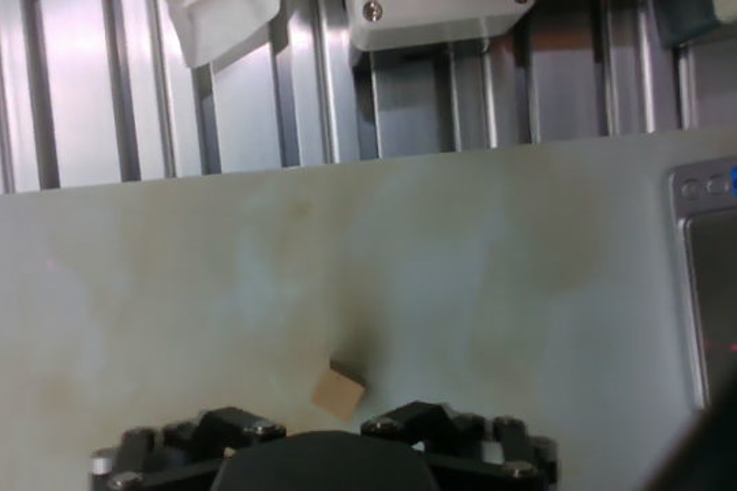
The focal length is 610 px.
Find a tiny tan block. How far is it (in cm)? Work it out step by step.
Pixel: (337, 394)
Edge pixels: (317, 384), (356, 405)
Span in pixels = sqrt((356 - 317)**2 + (405 - 384)**2) = 44 px
Physical span ~ 2.2 cm
Depth = focal length * physical span / span in pixels = 610 * 2.2 / 44 = 30.5 cm
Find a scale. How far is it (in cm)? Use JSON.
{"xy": [719, 186], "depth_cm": 29.6}
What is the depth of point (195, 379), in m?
0.306
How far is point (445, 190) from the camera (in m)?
0.304
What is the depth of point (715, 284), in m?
0.295
